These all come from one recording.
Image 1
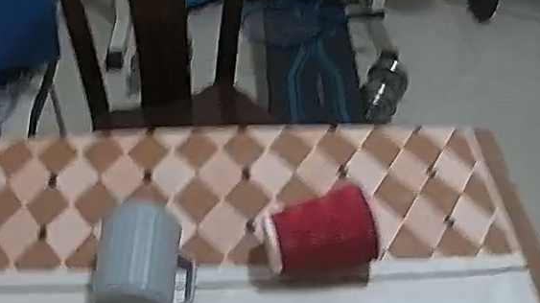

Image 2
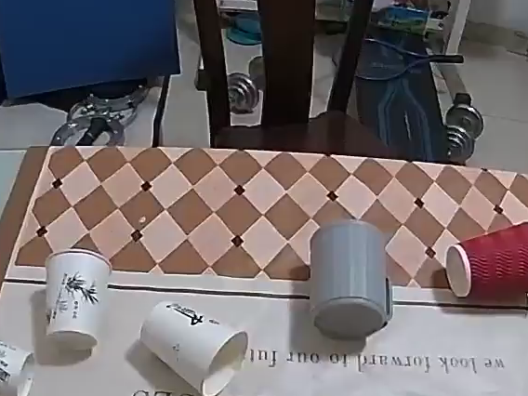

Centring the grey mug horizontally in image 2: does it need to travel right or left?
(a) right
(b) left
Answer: (b)
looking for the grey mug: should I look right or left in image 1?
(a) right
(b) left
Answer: (b)
